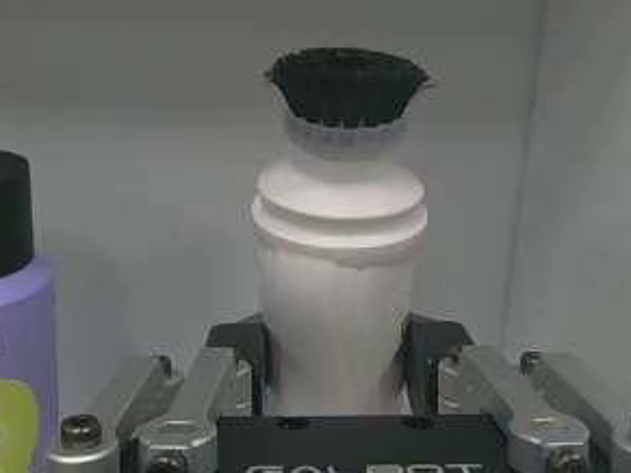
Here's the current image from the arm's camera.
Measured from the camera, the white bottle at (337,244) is 18 centimetres away.
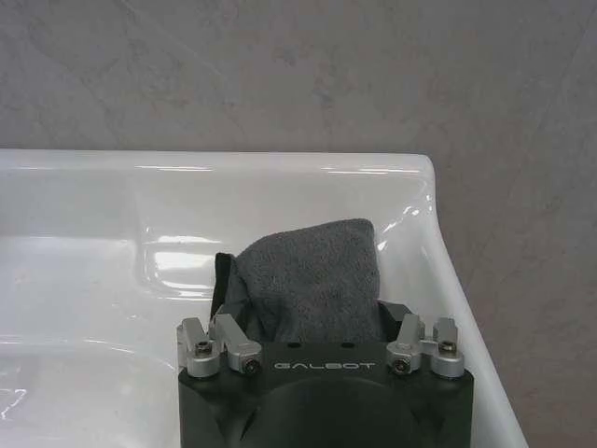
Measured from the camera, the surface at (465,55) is 23 centimetres away.
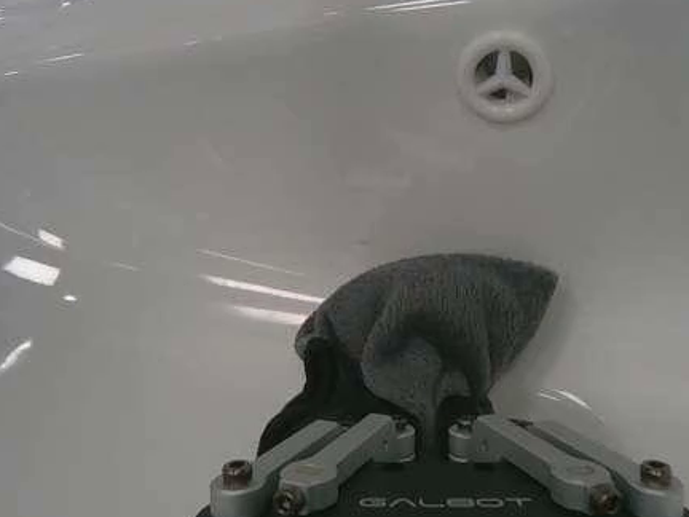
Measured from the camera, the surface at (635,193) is 19 centimetres away.
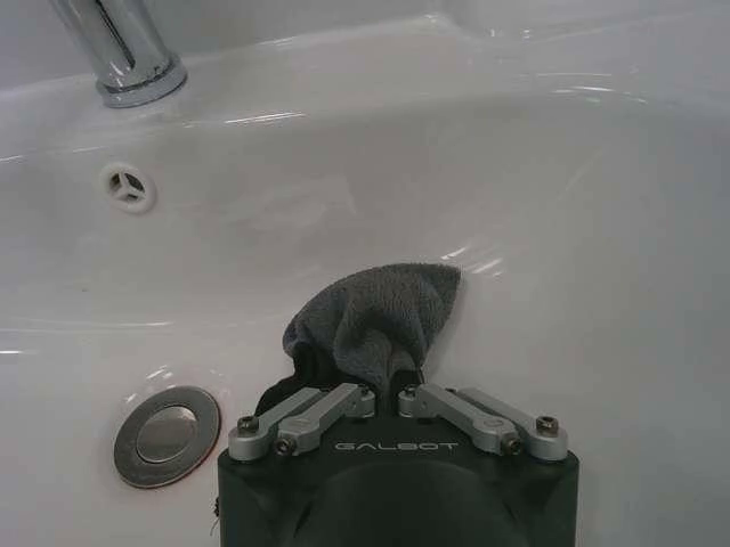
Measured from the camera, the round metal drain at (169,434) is 23 centimetres away.
